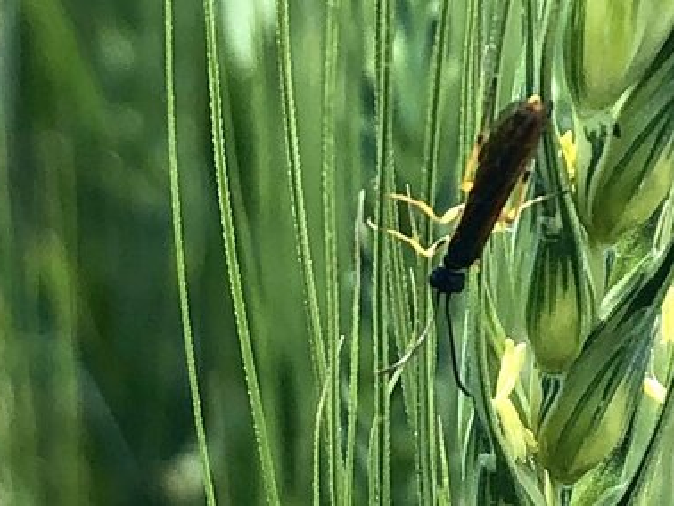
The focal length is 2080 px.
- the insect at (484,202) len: 0.5 inches
